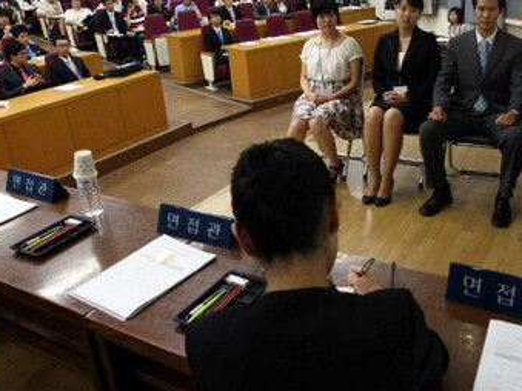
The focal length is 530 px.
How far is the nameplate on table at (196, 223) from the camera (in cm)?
166.1
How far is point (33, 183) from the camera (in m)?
2.010
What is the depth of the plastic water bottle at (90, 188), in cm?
186.6
